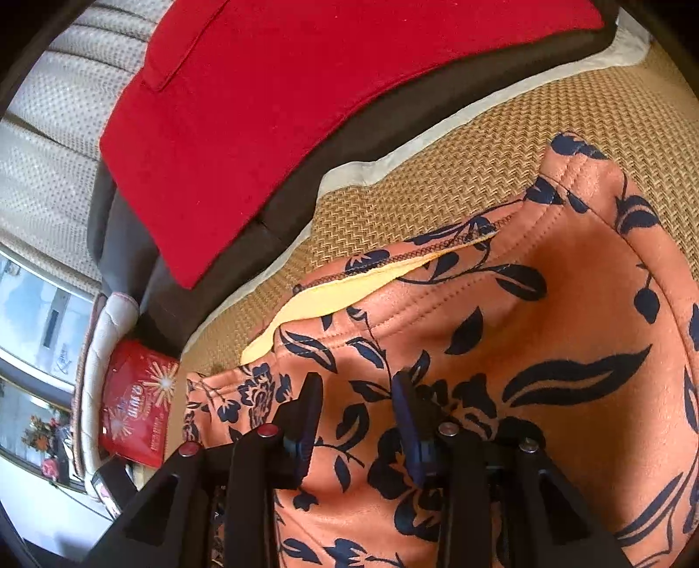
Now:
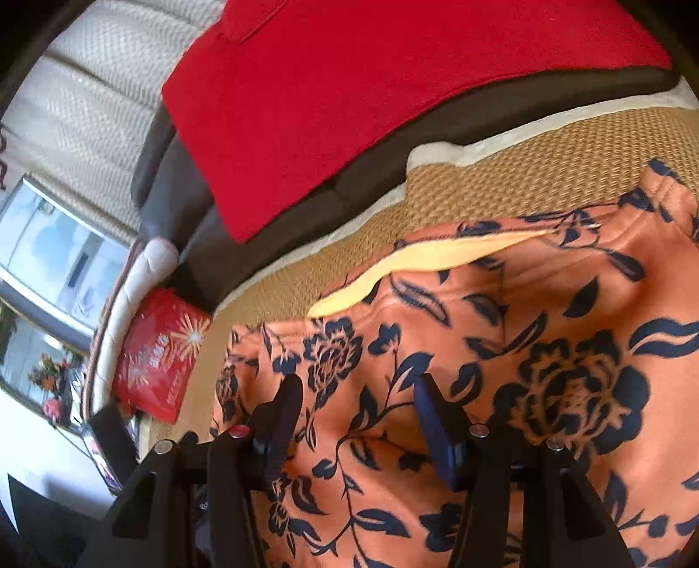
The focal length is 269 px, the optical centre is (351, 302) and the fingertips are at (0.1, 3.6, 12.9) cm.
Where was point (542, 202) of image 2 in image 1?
[441, 213]
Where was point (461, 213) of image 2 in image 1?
[361, 241]
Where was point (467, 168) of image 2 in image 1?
[374, 186]
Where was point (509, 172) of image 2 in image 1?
[412, 184]
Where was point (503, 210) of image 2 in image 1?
[401, 231]
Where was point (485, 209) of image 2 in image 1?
[384, 232]
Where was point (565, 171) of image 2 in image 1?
[468, 171]
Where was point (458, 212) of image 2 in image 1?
[357, 241]
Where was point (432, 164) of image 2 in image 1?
[337, 191]
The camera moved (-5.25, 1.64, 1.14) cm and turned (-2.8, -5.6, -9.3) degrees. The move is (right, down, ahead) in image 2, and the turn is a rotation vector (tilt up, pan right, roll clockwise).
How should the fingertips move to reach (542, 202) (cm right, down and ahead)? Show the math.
Same point in image 1: (441, 213)
Lens distortion: too large to triangulate
Depth by eye ≈ 18.2 cm
Right of the camera ≈ 17.0 cm
Down from the camera ≈ -8.9 cm
Offset = (right, down, depth) - fingertips = (17.0, -8.9, 18.2) - (0.1, 3.6, 12.9) = (16.9, -12.5, 5.3) cm
Would the fingertips close on that exact spot? no
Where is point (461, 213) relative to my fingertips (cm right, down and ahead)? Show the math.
Same point in image 1: (361, 241)
Lens distortion: too large to triangulate
Depth by eye ≈ 22.9 cm
Right of the camera ≈ 10.4 cm
Down from the camera ≈ -8.4 cm
Offset = (right, down, depth) - fingertips = (10.4, -8.4, 22.9) - (0.1, 3.6, 12.9) = (10.3, -12.0, 10.0) cm
Would the fingertips close on that exact spot? no
